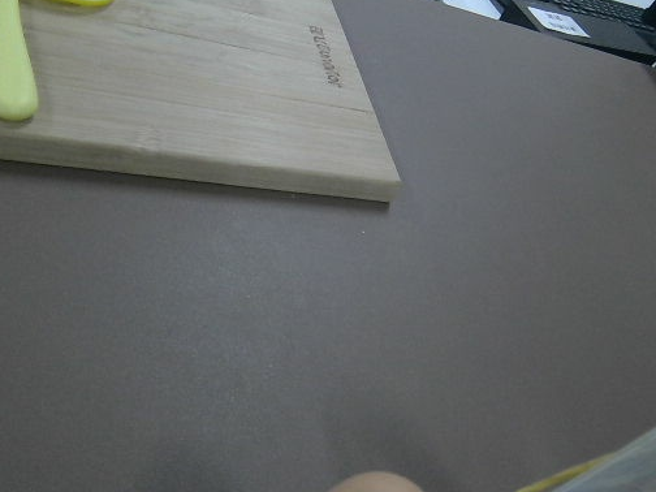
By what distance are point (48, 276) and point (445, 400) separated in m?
0.18

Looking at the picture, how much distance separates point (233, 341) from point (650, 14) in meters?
0.66

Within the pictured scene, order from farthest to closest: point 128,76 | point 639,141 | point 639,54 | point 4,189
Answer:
point 639,54 → point 639,141 → point 128,76 → point 4,189

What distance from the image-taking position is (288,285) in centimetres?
29.3

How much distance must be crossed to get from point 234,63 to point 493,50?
11.71 inches

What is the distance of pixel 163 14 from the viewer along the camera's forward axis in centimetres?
37.6

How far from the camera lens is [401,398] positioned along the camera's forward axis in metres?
0.27

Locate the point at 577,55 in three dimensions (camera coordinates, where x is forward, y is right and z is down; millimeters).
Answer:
(636, 258, -198)

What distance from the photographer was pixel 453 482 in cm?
25.4

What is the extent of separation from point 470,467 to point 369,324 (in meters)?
0.08

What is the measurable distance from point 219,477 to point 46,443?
0.06m

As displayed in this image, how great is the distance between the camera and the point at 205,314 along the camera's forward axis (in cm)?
26.5

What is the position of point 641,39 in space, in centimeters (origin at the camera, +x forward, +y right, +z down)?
(87.6, 44.7, -29.5)

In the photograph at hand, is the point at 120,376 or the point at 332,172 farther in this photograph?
the point at 332,172

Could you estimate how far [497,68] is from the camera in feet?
1.78

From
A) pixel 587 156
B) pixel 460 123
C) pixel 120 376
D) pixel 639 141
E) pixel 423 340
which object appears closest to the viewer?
pixel 120 376

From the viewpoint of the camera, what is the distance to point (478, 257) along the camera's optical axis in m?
0.36

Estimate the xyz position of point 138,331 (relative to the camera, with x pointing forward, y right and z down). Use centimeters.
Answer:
(24.8, -7.8, 3.5)

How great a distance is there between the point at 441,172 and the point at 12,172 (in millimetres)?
255

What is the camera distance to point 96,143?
28.6 cm

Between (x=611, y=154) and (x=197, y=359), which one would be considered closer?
(x=197, y=359)

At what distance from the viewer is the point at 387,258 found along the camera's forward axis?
0.33m

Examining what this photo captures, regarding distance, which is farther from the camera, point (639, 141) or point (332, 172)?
point (639, 141)
